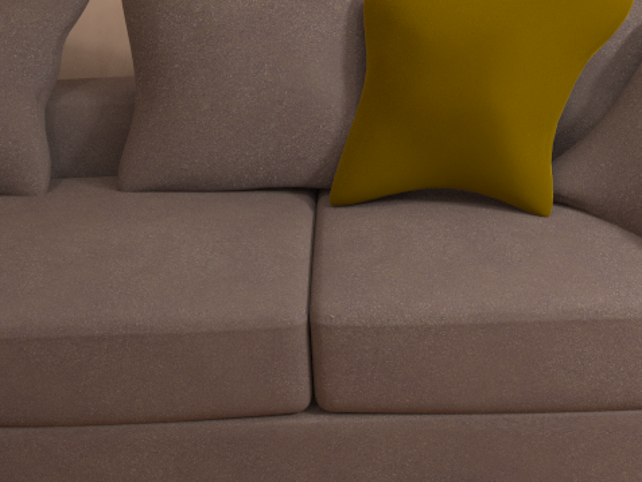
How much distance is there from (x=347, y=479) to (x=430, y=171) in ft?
2.45

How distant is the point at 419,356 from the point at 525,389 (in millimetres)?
224

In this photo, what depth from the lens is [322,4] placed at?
9.78 ft

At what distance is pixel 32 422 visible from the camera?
8.01 feet

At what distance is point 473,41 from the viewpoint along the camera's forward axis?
2712 millimetres

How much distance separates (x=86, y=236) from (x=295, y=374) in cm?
63

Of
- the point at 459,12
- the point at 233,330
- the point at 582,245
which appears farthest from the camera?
the point at 459,12

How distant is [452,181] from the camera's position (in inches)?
109

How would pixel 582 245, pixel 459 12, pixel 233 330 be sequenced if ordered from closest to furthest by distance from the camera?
1. pixel 233 330
2. pixel 582 245
3. pixel 459 12

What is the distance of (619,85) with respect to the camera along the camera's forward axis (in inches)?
112

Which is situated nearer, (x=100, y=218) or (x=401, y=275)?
(x=401, y=275)

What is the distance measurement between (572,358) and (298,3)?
45.8 inches

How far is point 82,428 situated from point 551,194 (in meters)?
1.14

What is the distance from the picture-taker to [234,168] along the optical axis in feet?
9.79

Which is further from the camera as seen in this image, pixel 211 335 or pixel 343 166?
pixel 343 166

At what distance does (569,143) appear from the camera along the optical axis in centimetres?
287

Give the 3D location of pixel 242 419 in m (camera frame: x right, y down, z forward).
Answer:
(-0.16, 0.37, 2.45)

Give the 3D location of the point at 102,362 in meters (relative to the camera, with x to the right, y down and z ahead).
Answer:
(-0.44, 0.25, 2.39)

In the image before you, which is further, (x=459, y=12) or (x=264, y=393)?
(x=459, y=12)

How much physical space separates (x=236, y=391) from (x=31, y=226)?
0.73 m

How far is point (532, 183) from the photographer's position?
2.66 m

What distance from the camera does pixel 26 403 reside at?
2.42 meters

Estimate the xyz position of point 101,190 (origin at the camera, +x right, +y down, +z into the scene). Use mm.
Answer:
(-574, -132, 3105)
